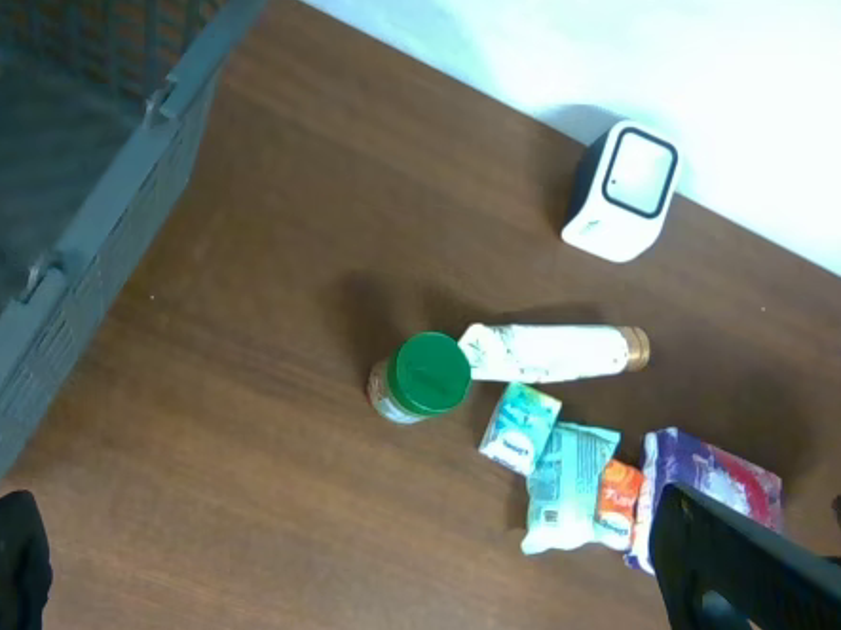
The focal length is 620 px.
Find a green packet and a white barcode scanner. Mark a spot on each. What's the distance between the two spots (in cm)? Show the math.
Green packet: at (526, 410), depth: about 57.7 cm
White barcode scanner: at (627, 173), depth: about 64.3 cm
Gap across the image: about 26.8 cm
Depth gap = 64.3 - 57.7 = 6.6 cm
Straight-line distance = sqrt(gap across the image^2 + depth gap^2) = sqrt(26.8^2 + 6.6^2) = 27.6 cm
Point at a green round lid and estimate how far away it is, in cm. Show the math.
Pixel: (429, 367)
Edges: (388, 373), (469, 373)
Size in the image = 469 - 388 = 81 px
Physical size: about 6.8 cm
Depth = focal length * physical size / size in the image = 620 * 6.8 / 81 = 52.0 cm
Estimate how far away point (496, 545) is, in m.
0.562
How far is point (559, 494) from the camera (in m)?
0.561
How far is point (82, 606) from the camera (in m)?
0.461
